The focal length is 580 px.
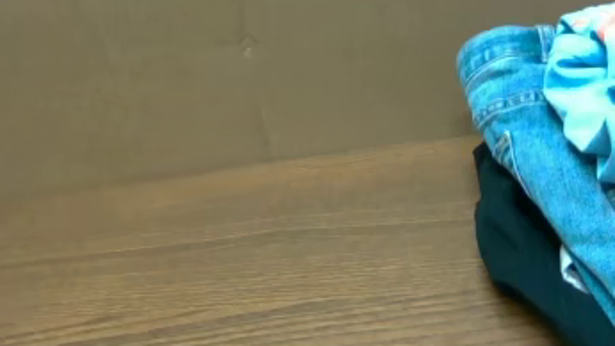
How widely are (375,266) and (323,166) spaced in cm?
19.6

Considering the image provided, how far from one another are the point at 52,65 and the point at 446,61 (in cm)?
41.5

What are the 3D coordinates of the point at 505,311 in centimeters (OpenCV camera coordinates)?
(12.5, 8.8, 37.8)

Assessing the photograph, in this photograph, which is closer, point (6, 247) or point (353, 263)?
point (353, 263)

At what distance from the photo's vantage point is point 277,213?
1.778 feet

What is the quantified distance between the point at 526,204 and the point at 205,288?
0.792 feet

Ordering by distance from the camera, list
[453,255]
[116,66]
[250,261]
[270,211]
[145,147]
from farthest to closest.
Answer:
[145,147] → [116,66] → [270,211] → [250,261] → [453,255]

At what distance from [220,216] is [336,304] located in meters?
0.188

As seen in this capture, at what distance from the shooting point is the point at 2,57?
0.609 meters

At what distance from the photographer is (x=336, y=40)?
582mm

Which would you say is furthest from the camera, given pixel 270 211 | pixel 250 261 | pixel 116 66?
pixel 116 66

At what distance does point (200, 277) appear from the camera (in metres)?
0.466

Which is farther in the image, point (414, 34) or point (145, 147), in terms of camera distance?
point (145, 147)

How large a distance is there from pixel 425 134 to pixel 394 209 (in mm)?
142

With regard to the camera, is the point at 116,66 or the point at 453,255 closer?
the point at 453,255

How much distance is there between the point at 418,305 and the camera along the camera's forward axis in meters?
0.394

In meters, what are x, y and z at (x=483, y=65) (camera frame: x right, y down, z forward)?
(0.137, -0.084, 0.465)

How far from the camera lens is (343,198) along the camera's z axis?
0.546 metres

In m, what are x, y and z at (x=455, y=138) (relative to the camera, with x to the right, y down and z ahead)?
(0.153, -0.036, 0.621)

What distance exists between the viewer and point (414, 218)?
495mm

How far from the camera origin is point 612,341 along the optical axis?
1.009ft

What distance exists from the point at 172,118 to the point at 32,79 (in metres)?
0.161

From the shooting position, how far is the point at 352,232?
49.1cm
